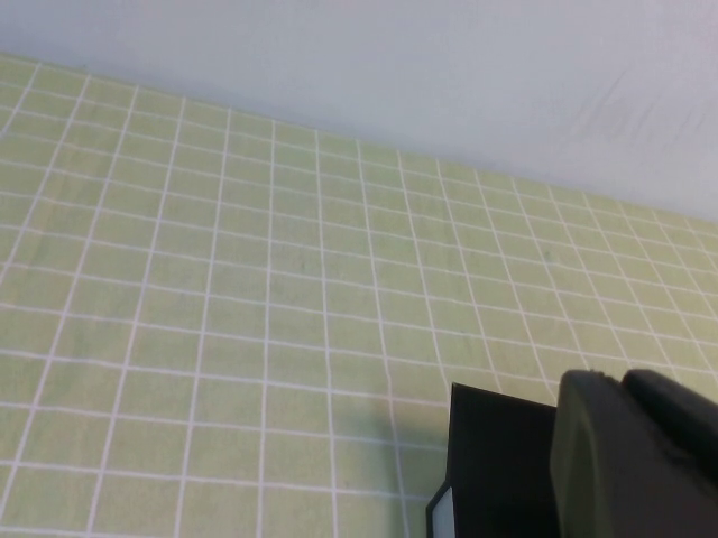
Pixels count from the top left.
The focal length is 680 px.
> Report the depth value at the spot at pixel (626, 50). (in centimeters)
71.7
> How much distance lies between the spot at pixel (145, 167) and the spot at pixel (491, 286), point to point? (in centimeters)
34.9
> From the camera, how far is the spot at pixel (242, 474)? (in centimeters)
44.1
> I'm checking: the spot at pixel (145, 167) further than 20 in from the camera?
Yes.
